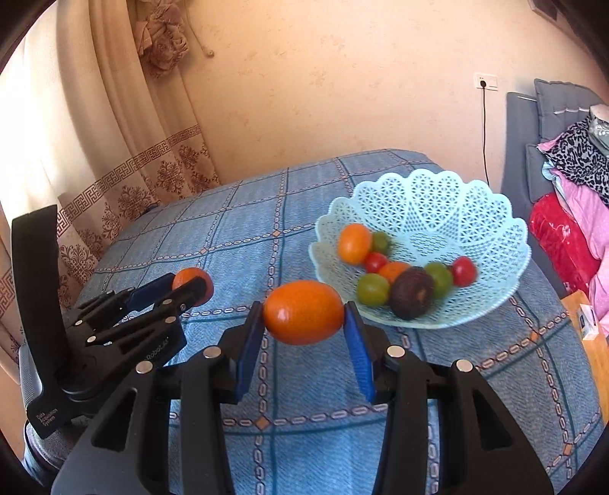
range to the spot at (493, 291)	14 cm
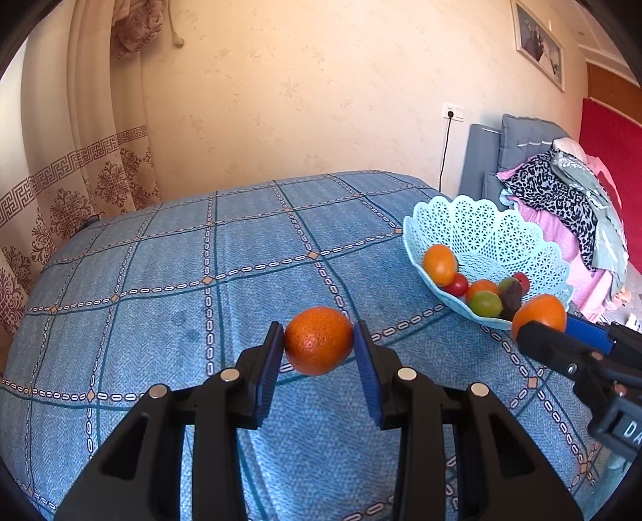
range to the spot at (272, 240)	31 cm
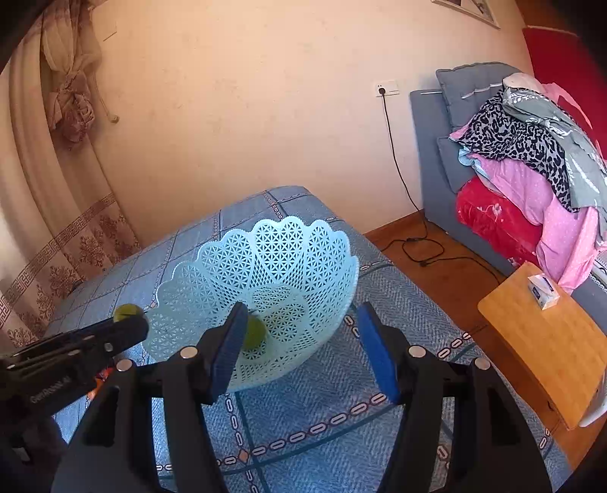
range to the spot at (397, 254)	130 cm
